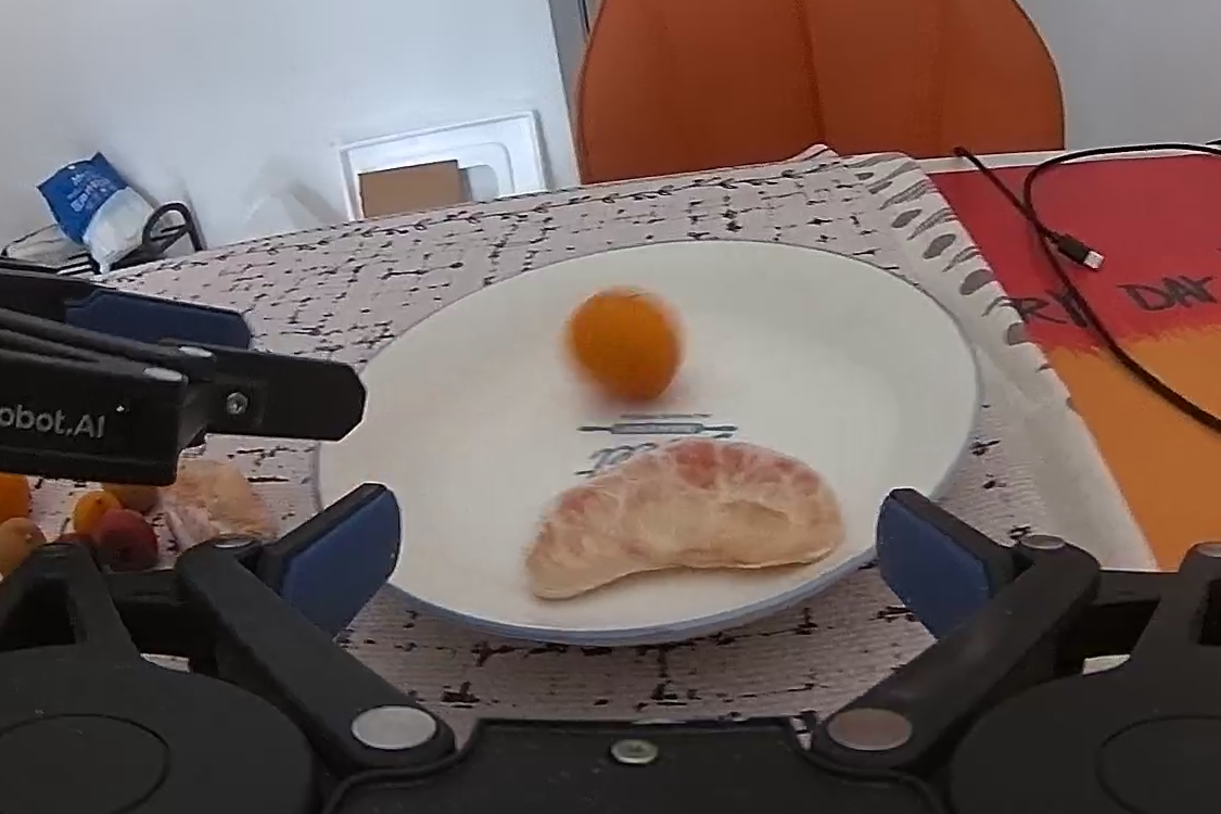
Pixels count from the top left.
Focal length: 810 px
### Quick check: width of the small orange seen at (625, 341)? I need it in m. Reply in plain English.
A grasp on the small orange seen at (625, 341) requires a jaw opening of about 0.04m.

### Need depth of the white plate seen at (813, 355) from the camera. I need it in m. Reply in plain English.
From the viewpoint of this photo, the white plate seen at (813, 355) is 0.28m away.

